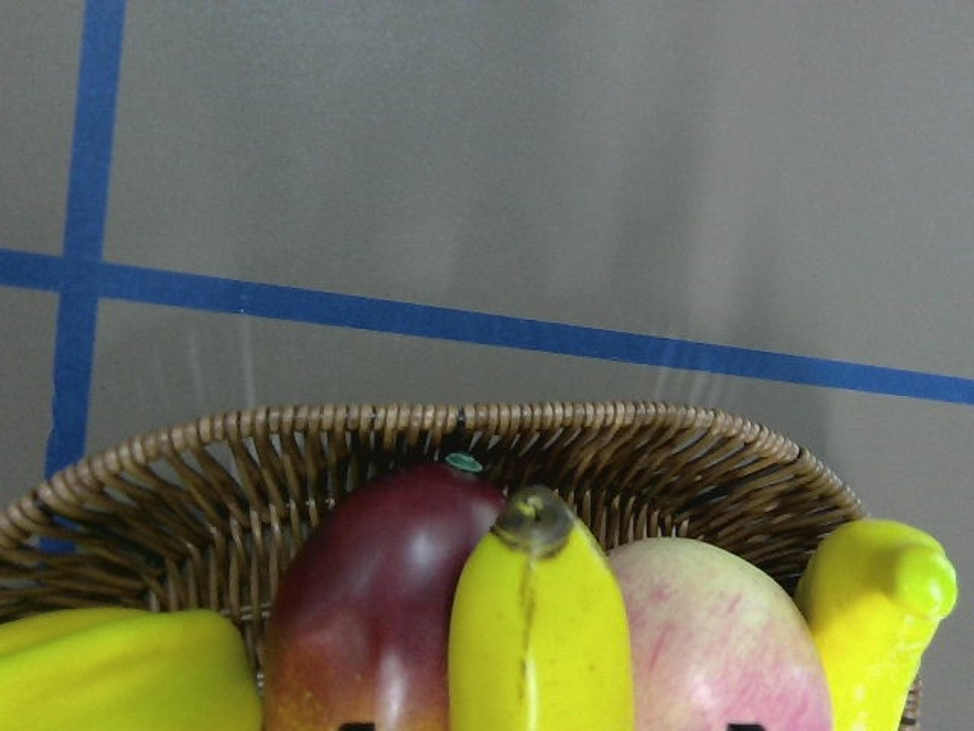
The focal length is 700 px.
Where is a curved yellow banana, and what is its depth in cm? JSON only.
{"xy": [539, 625], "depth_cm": 13.6}
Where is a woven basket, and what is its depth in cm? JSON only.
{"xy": [190, 513], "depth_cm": 19.7}
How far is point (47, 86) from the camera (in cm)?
18.9
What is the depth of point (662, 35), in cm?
22.7
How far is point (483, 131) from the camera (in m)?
0.218
